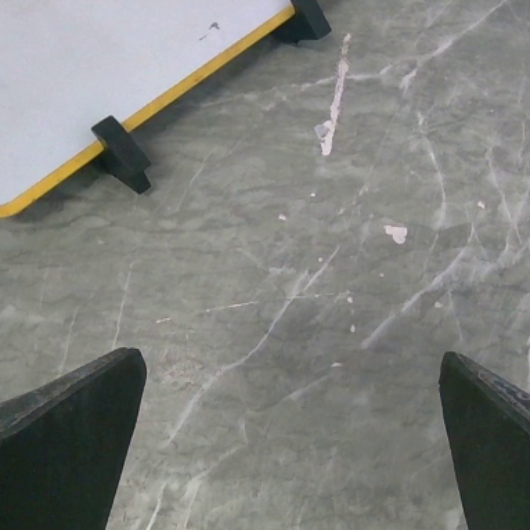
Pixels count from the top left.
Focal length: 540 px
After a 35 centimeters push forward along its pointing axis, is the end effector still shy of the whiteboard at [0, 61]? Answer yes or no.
no
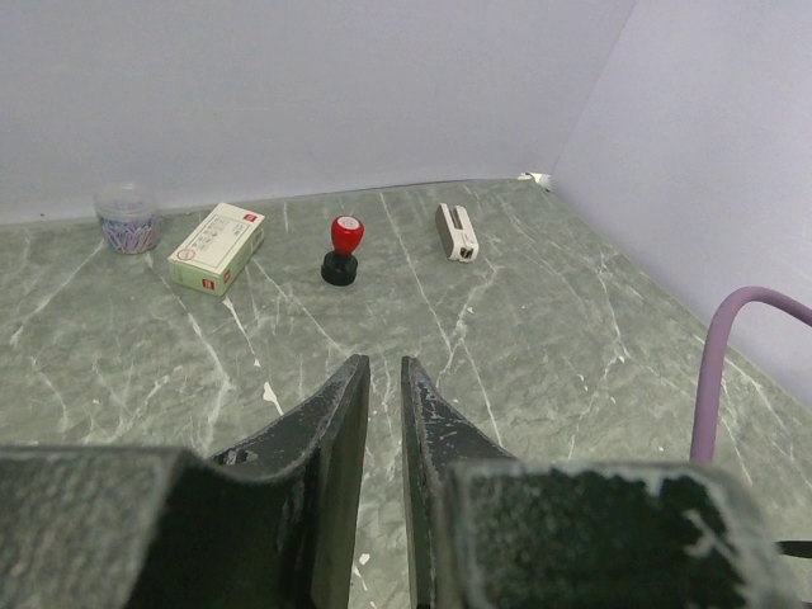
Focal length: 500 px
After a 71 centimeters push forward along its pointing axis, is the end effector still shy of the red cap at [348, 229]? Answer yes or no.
no
